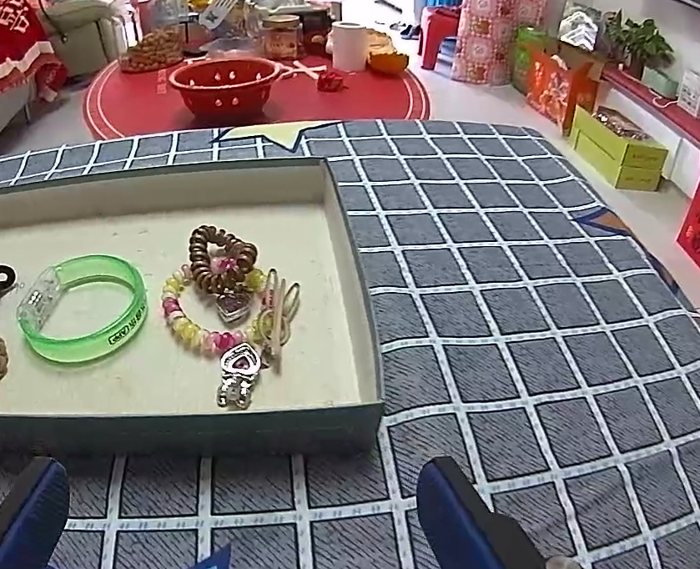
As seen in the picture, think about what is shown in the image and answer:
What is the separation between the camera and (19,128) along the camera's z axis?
1.88 m

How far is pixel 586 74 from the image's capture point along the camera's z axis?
1.91 metres

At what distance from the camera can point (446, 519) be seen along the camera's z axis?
9.3 centimetres

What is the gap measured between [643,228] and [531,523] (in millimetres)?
1641

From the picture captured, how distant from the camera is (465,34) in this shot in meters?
2.30

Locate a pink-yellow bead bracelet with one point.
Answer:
[196,334]

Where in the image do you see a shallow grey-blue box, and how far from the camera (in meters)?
[105, 427], 0.182 meters

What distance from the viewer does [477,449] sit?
220 millimetres

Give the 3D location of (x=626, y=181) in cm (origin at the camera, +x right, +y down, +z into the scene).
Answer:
(104.0, -39.0, 168.0)

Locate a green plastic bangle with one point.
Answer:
(80,316)

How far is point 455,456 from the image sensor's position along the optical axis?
21.6 cm

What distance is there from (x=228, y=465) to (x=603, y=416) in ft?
0.62

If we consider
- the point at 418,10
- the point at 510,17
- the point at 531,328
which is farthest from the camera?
the point at 418,10

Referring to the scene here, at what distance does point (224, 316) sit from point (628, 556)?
0.23 m

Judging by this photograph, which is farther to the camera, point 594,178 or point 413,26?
point 413,26

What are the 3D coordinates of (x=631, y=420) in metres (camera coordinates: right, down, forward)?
(0.154, 0.066, 0.238)

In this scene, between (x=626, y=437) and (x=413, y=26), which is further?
(x=413, y=26)

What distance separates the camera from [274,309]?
266mm

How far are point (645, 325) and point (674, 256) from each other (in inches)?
56.04

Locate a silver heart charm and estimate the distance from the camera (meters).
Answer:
(239, 373), 0.235 meters

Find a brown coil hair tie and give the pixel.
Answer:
[223,251]

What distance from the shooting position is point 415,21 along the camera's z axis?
10.357ft
